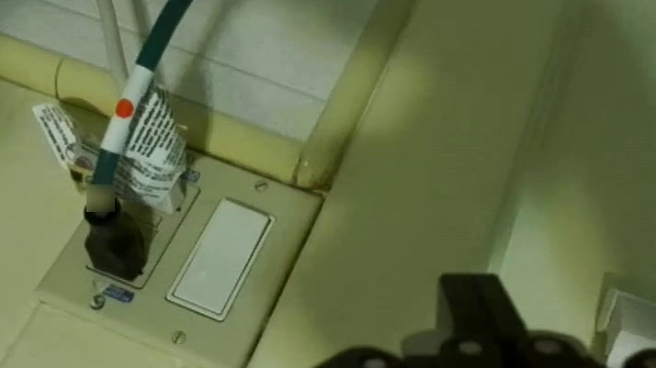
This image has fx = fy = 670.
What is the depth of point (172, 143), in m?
0.308
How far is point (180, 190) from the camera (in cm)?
36.9
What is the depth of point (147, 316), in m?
0.336
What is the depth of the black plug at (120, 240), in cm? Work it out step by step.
Physical size ≈ 2.7 cm
Endpoints: (87, 253), (141, 232)
Apparent size = √((141 − 87)² + (253 − 232)²) = 58 px
Depth = focal length × physical size ÷ apparent size = 670 × 2.7 ÷ 58 = 31.2 cm
